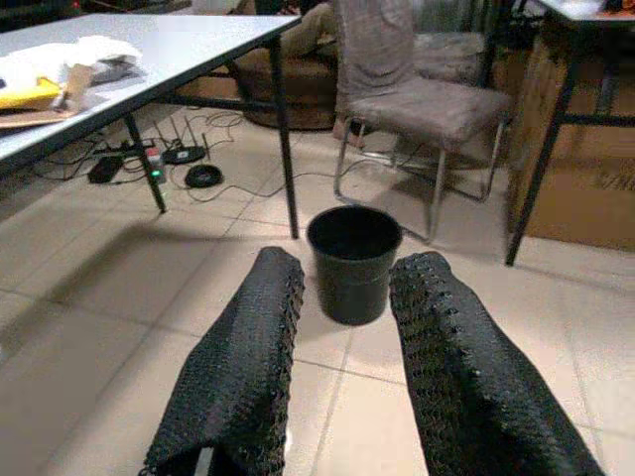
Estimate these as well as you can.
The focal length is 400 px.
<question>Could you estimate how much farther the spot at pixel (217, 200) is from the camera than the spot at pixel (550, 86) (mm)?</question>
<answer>423 mm</answer>
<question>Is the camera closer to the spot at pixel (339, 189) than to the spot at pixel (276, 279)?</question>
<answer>no</answer>
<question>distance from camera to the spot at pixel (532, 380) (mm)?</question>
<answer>62 mm</answer>
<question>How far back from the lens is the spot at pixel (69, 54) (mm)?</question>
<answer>618 mm</answer>
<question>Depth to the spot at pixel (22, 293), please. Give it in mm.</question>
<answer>1256 mm</answer>
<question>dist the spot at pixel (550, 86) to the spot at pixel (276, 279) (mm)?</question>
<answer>1387 mm</answer>
